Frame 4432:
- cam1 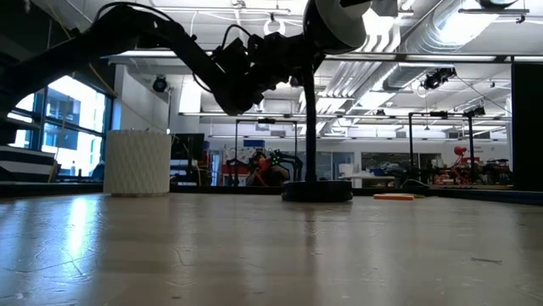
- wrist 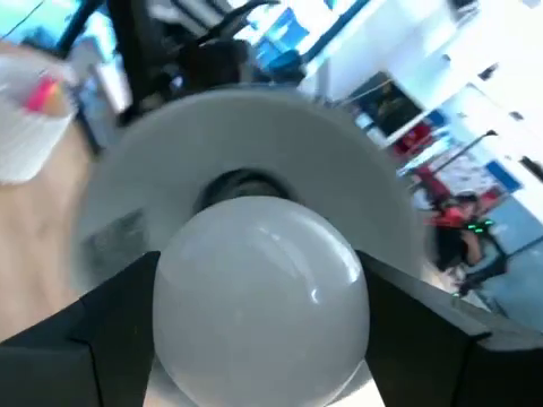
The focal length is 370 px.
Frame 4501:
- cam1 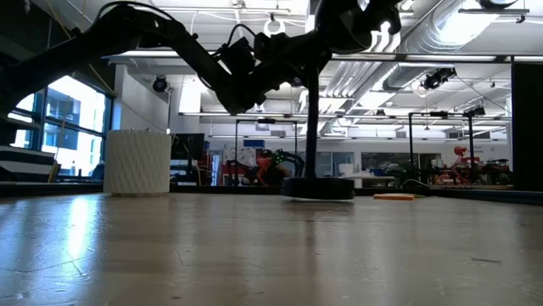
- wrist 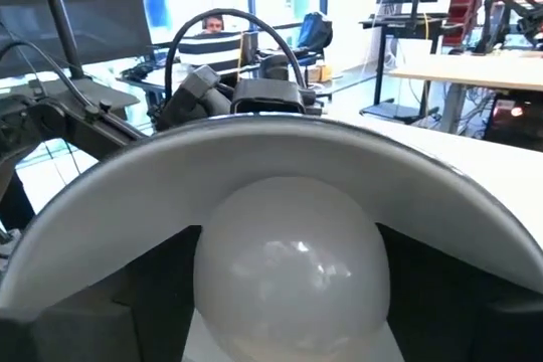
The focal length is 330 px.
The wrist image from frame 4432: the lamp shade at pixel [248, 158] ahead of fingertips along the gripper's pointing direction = 62 mm
